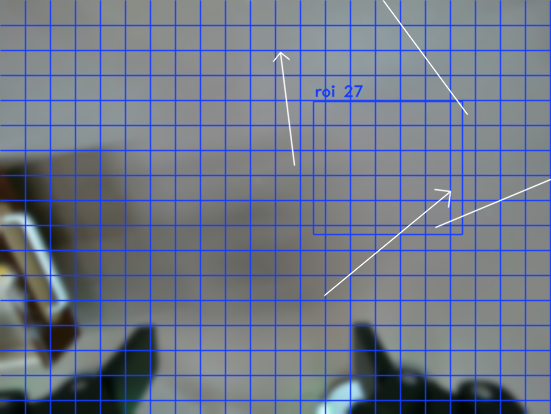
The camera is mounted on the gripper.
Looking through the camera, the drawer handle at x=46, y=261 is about 51.5 cm away.
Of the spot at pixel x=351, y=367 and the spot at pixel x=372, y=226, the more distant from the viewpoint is the spot at pixel x=351, y=367.
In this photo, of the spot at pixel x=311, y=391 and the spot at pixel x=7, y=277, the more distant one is the spot at pixel x=311, y=391.
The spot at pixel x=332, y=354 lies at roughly 68.4 cm from the camera.
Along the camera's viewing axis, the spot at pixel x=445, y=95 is 50.0 cm out.
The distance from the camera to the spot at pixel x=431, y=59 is 48.7 cm.
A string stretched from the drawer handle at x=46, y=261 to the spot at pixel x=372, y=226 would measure 53.3 cm.
